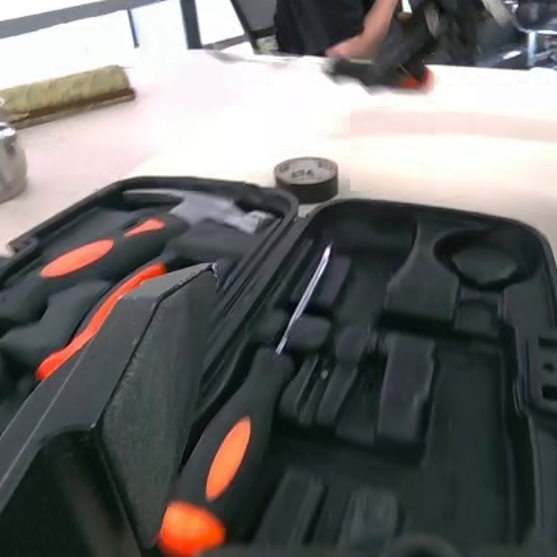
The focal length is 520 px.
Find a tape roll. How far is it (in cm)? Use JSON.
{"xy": [311, 178], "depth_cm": 39.6}
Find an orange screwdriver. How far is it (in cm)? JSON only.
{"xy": [220, 472], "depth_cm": 17.6}
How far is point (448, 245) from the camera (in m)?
0.300
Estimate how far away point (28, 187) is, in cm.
42.7
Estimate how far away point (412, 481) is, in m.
0.184
